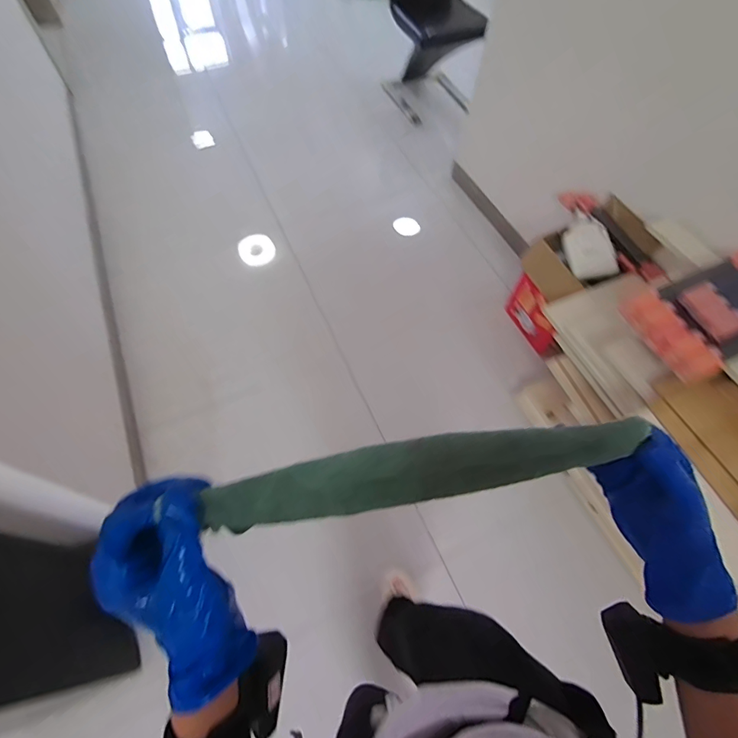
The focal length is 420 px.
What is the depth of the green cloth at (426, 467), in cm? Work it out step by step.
Opposite edges: (201, 508), (650, 430)
Real span ≈ 35.9 cm
Span in the image = √((650 - 201)² + (508 - 430)²) = 456 px
Distance from the camera = focal length · real span / span in the image = 420 · 35.9 / 456 = 33.1 cm
